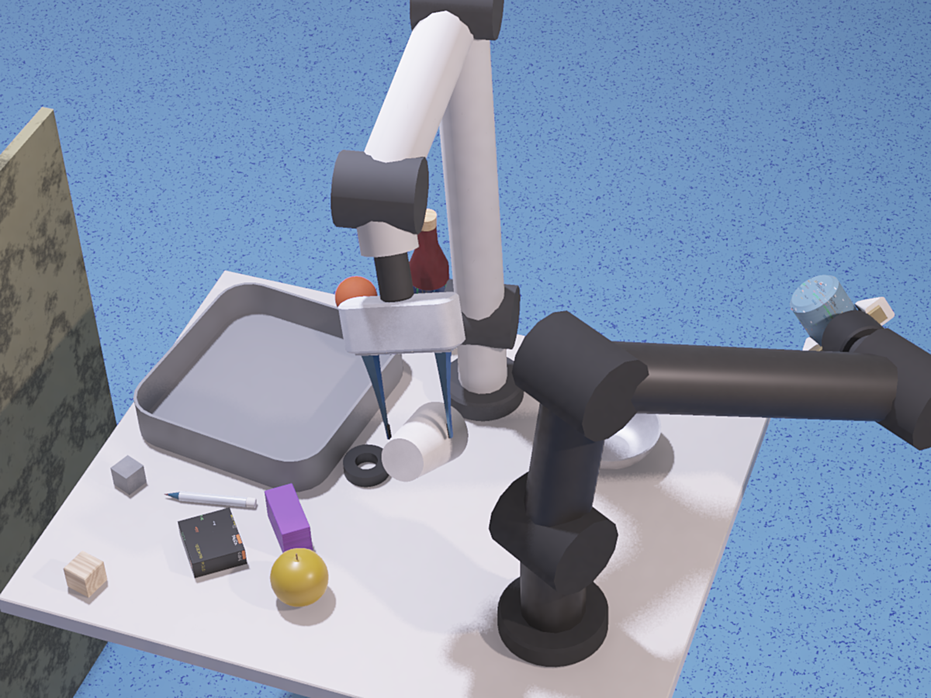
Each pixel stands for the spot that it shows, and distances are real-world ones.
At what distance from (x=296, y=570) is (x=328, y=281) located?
189.3 centimetres

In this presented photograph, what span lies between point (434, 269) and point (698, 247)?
1679mm

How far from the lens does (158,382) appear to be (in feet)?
9.576

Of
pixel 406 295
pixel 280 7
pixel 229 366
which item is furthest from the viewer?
pixel 280 7

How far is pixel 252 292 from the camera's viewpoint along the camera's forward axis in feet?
9.991

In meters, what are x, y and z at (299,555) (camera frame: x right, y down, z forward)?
(-0.216, 0.269, 2.607)

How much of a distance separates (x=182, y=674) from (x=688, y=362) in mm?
1592

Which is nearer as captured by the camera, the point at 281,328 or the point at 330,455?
the point at 330,455

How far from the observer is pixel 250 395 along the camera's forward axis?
293.5cm

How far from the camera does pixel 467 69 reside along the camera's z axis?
241.8cm

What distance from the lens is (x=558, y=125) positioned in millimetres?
4843

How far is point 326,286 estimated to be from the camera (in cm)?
441.8

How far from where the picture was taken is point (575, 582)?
2.458 m

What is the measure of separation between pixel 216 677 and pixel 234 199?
1408mm

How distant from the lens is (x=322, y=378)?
9.704 feet

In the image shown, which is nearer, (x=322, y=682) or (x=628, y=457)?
(x=322, y=682)

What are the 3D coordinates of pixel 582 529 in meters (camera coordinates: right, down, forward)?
(0.140, 0.217, 2.409)
